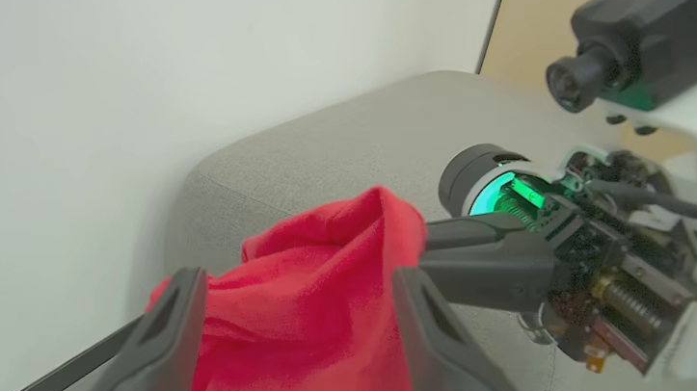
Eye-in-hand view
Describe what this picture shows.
A piece of red cloth sits between two dark gripper fingers in front of a grey fabric-covered surface, with robot parts and a small camera on the right.

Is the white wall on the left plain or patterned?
Plain

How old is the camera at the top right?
The photo can't tell us that.

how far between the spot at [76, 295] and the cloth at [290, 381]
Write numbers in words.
Sixty centimetres

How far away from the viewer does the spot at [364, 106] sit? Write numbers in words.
Eighty-seven centimetres

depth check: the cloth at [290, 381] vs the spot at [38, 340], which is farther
The spot at [38, 340]

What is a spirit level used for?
Checking whether a surface is level

